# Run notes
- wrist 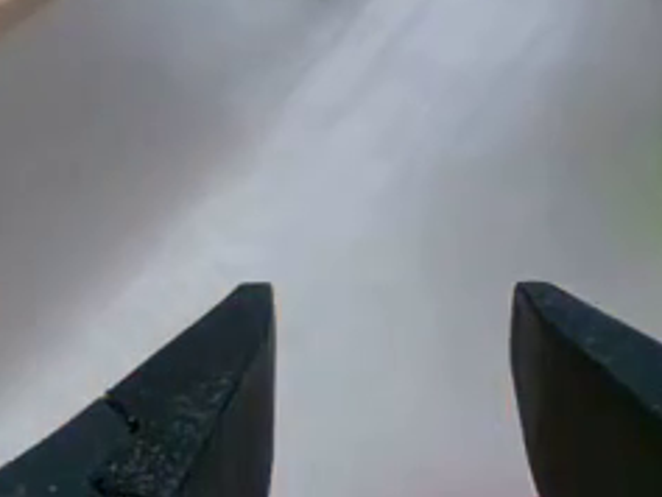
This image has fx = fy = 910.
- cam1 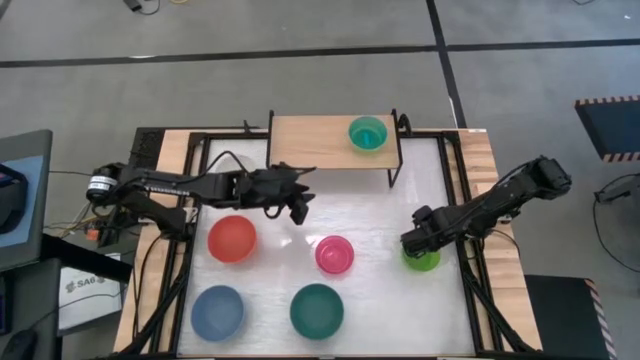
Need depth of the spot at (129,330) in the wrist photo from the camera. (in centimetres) 33.7 cm
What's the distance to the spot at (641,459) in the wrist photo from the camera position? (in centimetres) 7.6 cm
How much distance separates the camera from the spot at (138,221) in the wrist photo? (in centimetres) 36.0 cm
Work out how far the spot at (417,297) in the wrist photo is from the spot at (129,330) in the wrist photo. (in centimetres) 12.1 cm
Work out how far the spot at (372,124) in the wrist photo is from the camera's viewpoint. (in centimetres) 42.4 cm
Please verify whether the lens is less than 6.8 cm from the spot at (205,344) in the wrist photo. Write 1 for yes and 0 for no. 0
